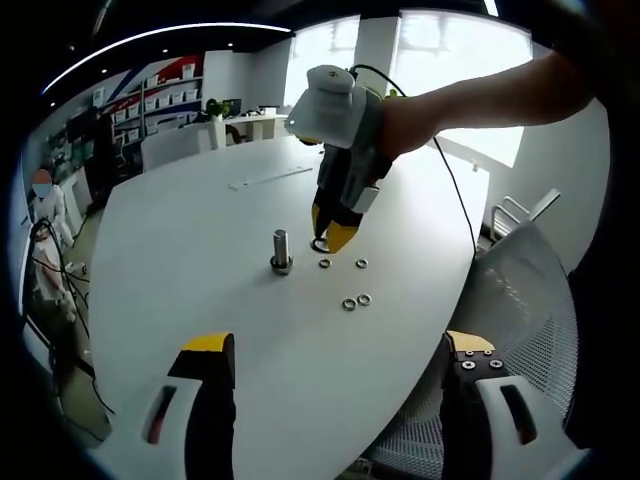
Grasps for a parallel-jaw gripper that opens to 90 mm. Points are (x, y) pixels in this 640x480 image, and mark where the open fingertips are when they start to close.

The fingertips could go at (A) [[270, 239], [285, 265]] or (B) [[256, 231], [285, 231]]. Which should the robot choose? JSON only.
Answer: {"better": "A", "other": "misses"}

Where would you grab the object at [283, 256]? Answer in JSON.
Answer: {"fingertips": [[264, 251], [298, 251]]}

